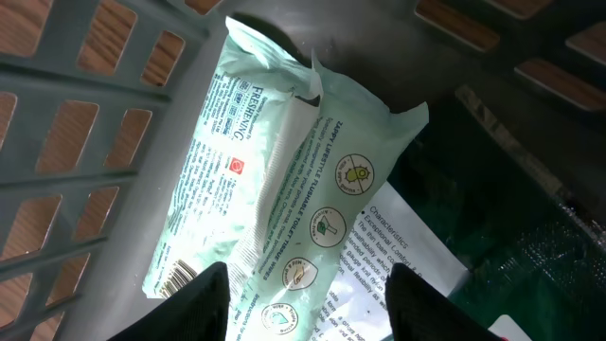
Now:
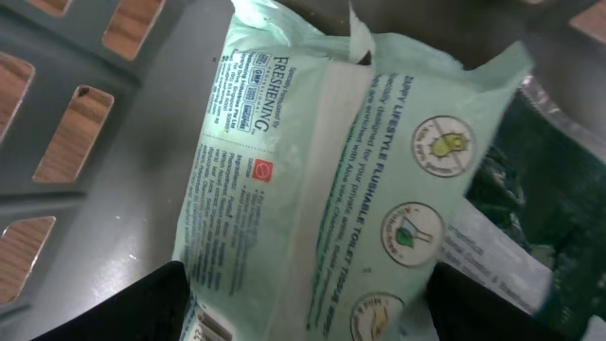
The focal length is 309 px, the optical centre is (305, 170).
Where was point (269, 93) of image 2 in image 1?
[246, 113]
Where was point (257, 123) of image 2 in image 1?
[235, 133]
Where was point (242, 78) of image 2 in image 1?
[228, 96]
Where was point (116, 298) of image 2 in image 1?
on the gripper
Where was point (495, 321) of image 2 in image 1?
on the gripper
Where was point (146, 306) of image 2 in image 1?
on the gripper
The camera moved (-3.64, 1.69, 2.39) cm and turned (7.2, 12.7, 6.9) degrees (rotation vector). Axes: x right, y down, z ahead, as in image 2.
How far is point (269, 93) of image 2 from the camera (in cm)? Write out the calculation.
In image 1: (246, 113)
Lens distortion: small
With the camera's turn undone = (246, 113) rotated by (-7.2, -12.7, -6.9) degrees = (167, 162)
Parallax in x = 167 − 269 = -102 px
Pixels from centre = 167 − 305 = -138 px
Depth = (focal length × move right − pixels from centre × move ahead) / parallax = (309 × (-3.64) − (-138) × 2.39) / (-102) = (-1124.76 − (-329.82)) / (-102) = -794.94 / (-102) = 7.8 cm
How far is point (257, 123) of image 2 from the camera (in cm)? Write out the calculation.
In image 1: (235, 133)
Lens distortion: small
With the camera's turn undone = (235, 133) rotated by (-7.2, -12.7, -6.9) degrees = (157, 184)
Parallax in x = 157 − 257 = -100 px
Pixels from centre = 157 − 305 = -148 px
Depth = (focal length × move right − pixels from centre × move ahead) / parallax = (309 × (-3.64) − (-148) × 2.39) / (-100) = (-1124.76 − (-353.72)) / (-100) = -771.04 / (-100) = 7.7 cm
